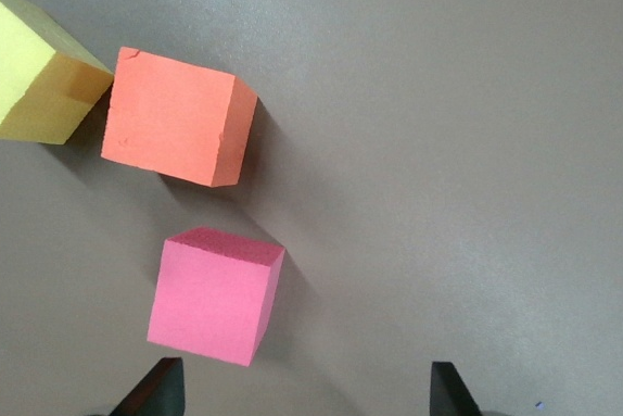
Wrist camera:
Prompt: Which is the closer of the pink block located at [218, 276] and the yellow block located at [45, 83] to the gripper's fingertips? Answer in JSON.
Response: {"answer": "pink block"}

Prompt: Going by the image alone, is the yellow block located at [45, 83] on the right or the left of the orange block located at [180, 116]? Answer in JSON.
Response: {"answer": "left"}

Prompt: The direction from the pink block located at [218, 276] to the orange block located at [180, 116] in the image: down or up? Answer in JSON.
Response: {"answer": "up"}

